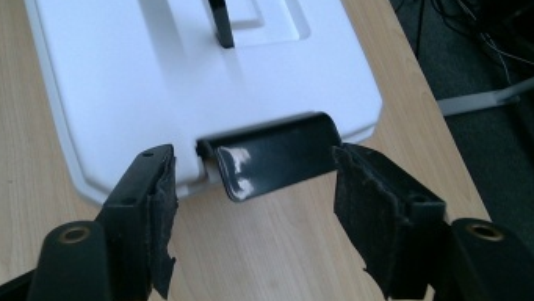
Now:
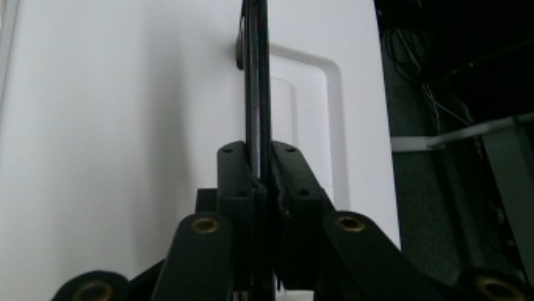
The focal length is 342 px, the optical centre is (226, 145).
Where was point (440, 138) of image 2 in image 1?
[513, 90]
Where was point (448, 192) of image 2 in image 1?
[532, 147]
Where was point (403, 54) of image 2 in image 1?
[452, 6]
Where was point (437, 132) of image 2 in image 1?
[508, 83]
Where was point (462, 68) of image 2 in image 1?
[528, 6]
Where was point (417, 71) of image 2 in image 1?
[472, 21]
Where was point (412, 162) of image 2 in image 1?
[482, 121]
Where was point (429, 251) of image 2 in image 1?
[520, 216]
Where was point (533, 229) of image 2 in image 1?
out of view
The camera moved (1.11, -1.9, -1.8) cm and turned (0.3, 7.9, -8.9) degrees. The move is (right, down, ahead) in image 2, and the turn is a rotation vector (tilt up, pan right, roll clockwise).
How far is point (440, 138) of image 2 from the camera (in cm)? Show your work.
In image 1: (513, 90)
Lens distortion: small
Without the rotation = (513, 90) rotated by (-0.3, -7.9, 8.9) degrees = (445, 134)
Disparity in x = 445 - 440 = 5 px, too small to triangulate
Depth by eye: about 145.3 cm
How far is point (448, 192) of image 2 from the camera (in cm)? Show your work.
In image 1: (532, 147)
Lens distortion: small
Without the rotation = (532, 147) rotated by (-0.3, -7.9, 8.9) degrees = (453, 188)
Disparity in x = 453 - 448 = 5 px, too small to triangulate
Depth by eye: about 156.8 cm
